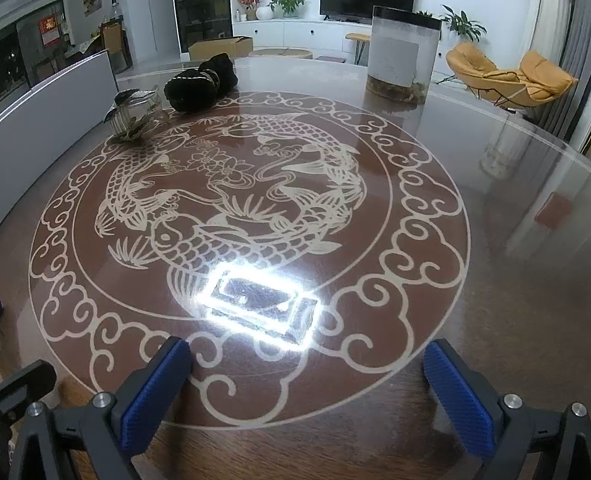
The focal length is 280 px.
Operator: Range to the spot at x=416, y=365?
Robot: I'd estimate 4.1 in.
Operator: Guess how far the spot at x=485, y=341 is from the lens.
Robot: Its depth is about 4.3 in.
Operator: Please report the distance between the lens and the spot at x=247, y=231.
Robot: Estimated at 6.2 in.
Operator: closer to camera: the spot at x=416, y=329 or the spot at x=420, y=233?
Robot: That would be the spot at x=416, y=329.
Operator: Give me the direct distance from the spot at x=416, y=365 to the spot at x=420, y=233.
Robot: It's about 3.2 in.
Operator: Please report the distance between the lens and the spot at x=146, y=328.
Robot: It's about 4.7 in away.
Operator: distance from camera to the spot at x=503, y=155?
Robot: Somewhere near 9.0 in.
